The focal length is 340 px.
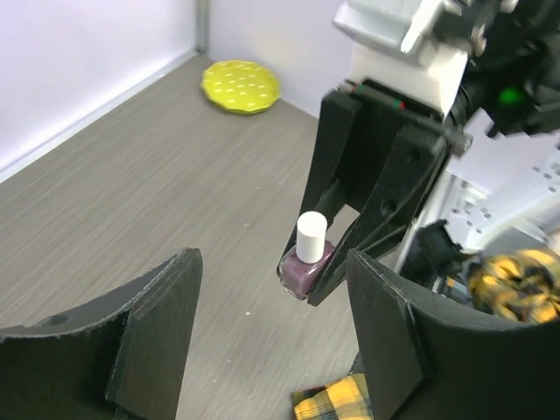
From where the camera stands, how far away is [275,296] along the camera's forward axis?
1.976 feet

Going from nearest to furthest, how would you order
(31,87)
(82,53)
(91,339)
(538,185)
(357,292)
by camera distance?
(91,339)
(357,292)
(538,185)
(31,87)
(82,53)

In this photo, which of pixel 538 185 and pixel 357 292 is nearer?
pixel 357 292

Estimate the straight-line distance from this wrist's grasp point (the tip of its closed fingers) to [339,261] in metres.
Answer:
0.070

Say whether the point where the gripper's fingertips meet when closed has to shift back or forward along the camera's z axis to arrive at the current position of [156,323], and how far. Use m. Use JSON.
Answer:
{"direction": "back", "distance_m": 0.057}

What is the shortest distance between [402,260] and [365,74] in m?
0.546

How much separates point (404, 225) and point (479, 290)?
50.5cm

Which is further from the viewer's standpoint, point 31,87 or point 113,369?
point 31,87

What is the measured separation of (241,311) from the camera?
0.577 metres

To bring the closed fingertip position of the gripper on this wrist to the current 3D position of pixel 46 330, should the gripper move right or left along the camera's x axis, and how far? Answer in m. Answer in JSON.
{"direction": "left", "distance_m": 0.038}

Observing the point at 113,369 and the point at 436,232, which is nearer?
the point at 113,369

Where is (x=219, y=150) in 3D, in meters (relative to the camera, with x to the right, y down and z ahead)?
(-0.136, -0.137, 0.760)

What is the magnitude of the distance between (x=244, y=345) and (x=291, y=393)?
0.102 meters

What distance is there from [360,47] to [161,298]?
16.4 centimetres

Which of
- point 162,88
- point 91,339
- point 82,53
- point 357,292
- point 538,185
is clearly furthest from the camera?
point 162,88

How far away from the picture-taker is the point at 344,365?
1.836 feet

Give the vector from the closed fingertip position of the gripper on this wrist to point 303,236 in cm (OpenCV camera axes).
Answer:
(1.5, -0.5, 3.4)

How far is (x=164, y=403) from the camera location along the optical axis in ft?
0.325

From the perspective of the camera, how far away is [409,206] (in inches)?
7.95

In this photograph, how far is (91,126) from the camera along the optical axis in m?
0.732

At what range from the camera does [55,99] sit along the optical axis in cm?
67.7

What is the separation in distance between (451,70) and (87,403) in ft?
0.615

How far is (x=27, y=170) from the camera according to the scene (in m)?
0.645

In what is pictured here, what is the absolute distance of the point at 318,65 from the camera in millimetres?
826

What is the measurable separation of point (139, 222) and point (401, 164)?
0.557 m

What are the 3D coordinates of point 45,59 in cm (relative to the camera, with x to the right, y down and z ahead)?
(-42.8, -27.7, 61.8)

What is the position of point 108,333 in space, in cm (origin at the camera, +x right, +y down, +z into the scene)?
(-3.4, 2.4, 6.7)
